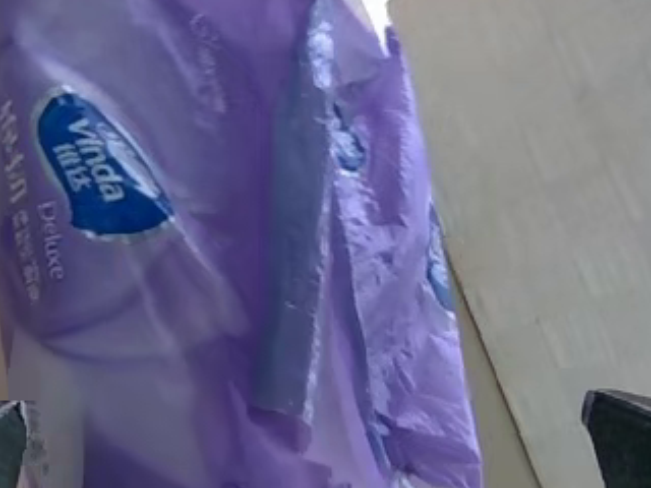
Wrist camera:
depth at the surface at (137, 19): 13.8 cm.
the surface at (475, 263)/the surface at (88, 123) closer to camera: The surface at (88, 123).
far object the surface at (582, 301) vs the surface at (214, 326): The surface at (582, 301).
